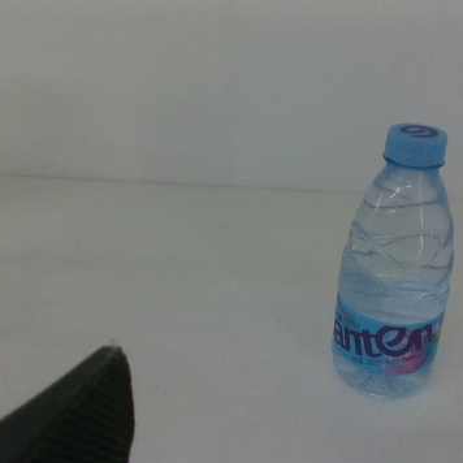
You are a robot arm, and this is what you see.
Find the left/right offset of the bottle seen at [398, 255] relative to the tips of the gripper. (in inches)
2.3 inches right
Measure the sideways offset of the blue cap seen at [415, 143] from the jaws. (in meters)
0.062 meters right
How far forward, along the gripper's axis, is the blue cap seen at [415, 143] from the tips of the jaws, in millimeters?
201 millimeters
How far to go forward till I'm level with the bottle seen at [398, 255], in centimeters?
20.2 centimeters
